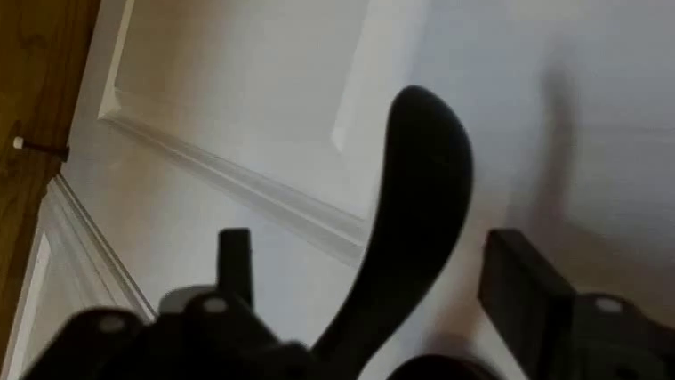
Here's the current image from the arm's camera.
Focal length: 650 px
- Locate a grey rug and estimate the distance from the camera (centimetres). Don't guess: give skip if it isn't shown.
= skip
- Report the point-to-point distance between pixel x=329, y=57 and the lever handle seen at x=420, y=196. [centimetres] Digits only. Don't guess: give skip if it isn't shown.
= 16.4
